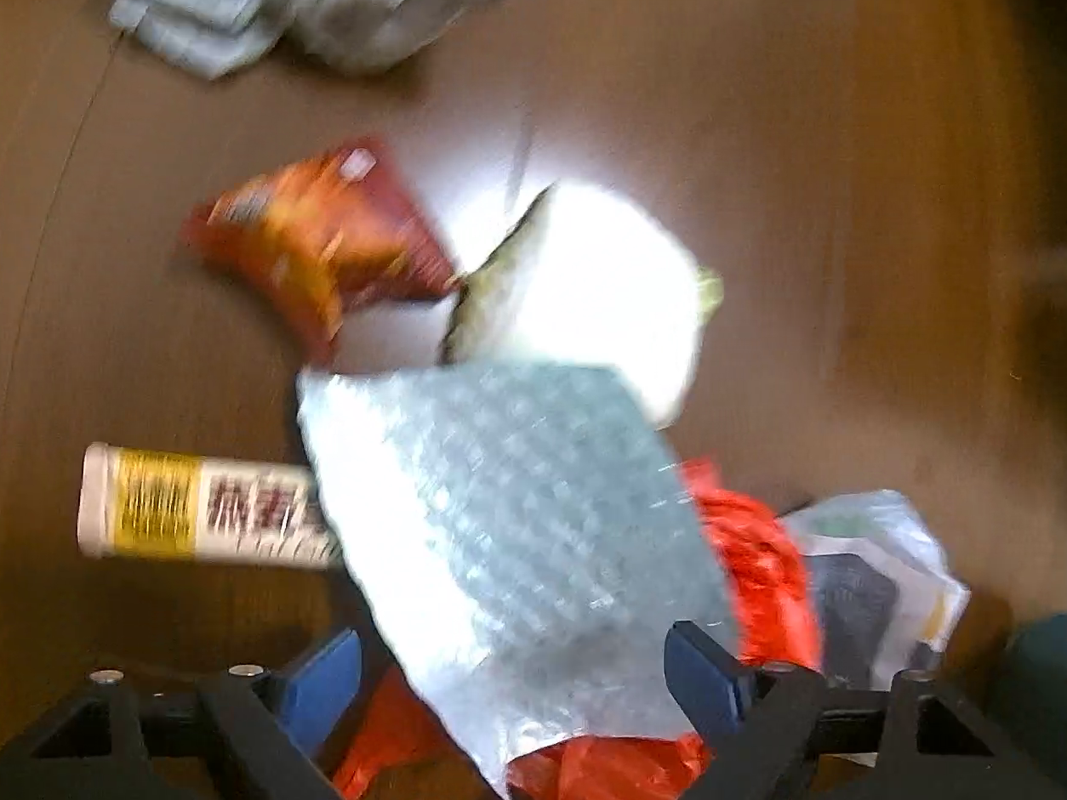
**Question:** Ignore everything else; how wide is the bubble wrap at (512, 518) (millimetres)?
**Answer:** 88 mm

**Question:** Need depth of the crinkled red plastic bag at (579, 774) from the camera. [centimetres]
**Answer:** 18.6 cm

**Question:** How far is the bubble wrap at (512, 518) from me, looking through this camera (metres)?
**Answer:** 0.175 m

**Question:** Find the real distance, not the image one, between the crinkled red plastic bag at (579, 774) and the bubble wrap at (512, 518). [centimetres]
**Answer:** 8.6 cm

